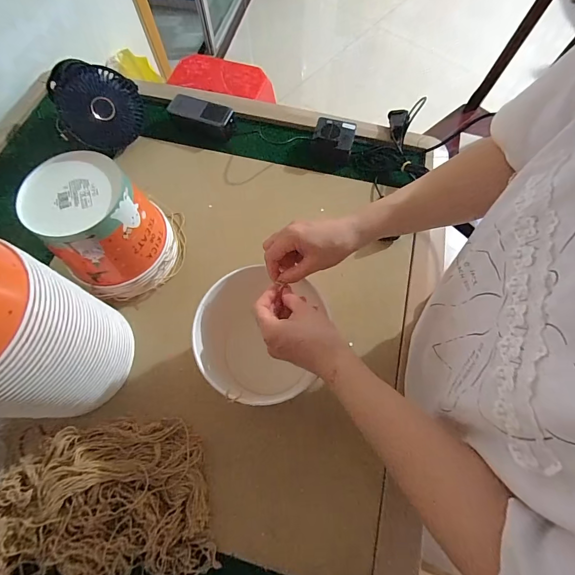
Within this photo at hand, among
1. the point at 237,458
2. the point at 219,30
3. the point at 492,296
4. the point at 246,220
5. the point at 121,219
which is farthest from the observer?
the point at 219,30

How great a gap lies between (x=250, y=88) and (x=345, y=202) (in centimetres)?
60.5

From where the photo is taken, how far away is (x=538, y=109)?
0.309 meters

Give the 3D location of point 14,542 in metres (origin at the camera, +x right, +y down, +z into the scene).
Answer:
(-0.328, 0.300, 0.450)

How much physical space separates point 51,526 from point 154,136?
64.2 centimetres

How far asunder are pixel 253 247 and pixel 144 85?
466 mm

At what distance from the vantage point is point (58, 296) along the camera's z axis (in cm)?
37.5

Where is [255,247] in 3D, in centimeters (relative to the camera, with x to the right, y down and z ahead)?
(-6.1, -7.9, 64.4)

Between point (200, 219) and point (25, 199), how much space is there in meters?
0.266

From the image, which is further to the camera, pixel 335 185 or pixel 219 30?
pixel 219 30

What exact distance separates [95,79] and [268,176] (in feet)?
1.221

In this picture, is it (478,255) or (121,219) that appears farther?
(121,219)

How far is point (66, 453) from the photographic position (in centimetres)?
46.9

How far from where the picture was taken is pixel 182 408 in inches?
20.02

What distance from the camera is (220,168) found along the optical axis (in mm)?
646

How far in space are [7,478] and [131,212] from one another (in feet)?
1.208

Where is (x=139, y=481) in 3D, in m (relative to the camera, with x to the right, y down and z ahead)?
(-0.184, 0.237, 0.460)

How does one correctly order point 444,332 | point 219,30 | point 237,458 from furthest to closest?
point 219,30
point 237,458
point 444,332

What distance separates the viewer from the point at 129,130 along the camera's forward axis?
2.210 ft

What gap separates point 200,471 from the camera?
474 mm

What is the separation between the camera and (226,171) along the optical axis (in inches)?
25.36

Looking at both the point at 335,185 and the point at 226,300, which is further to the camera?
the point at 335,185

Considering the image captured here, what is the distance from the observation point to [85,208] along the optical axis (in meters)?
0.426
